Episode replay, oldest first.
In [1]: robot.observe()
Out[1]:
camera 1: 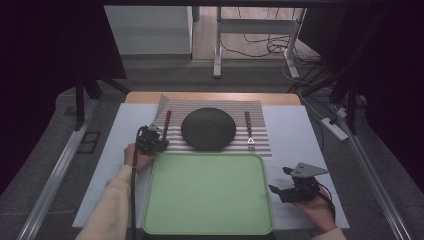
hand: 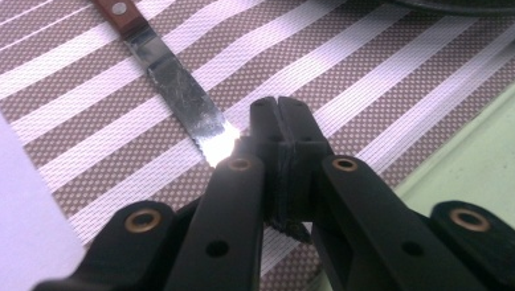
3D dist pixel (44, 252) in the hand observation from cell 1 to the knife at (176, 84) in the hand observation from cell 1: 0.076 m.
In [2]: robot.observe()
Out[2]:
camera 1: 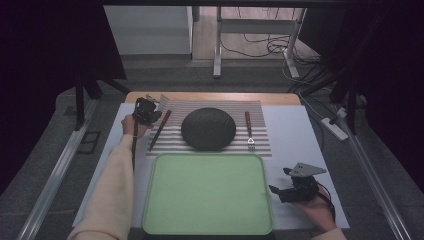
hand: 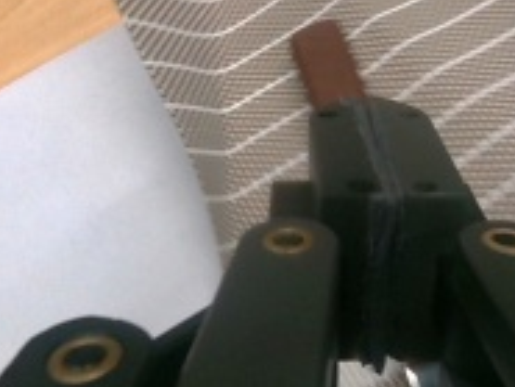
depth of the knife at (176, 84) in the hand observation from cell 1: 0.117 m.
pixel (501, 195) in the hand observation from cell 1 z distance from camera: 0.104 m.
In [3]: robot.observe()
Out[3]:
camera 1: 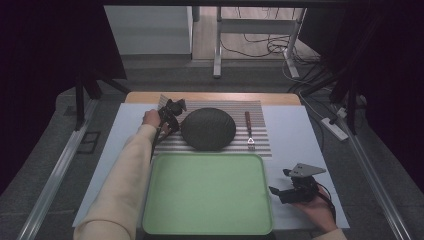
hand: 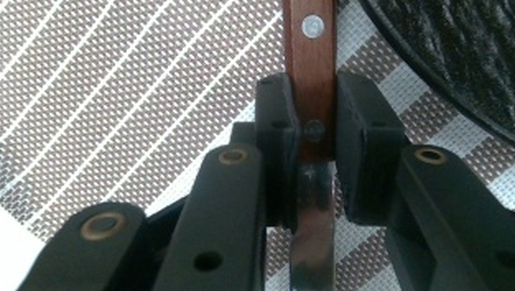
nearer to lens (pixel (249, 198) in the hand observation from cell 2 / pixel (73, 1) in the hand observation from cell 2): Pixel (249, 198) in the hand observation from cell 2.
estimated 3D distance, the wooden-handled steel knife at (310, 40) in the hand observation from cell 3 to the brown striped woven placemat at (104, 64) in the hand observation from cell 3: 0.065 m.
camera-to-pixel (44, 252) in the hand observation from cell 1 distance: 0.095 m.
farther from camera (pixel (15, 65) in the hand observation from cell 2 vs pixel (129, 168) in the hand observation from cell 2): Pixel (15, 65) in the hand observation from cell 2.
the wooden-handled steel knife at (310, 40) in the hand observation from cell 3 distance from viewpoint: 0.089 m.
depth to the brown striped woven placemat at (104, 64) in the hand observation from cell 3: 0.113 m.
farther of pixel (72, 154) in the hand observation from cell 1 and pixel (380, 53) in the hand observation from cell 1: Pixel (380, 53) in the hand observation from cell 1.
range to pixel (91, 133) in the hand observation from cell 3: 0.119 m.
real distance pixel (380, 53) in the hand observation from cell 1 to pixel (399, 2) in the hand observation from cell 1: 0.023 m.
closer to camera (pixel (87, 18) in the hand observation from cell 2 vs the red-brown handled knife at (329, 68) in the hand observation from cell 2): The red-brown handled knife at (329, 68) in the hand observation from cell 2.
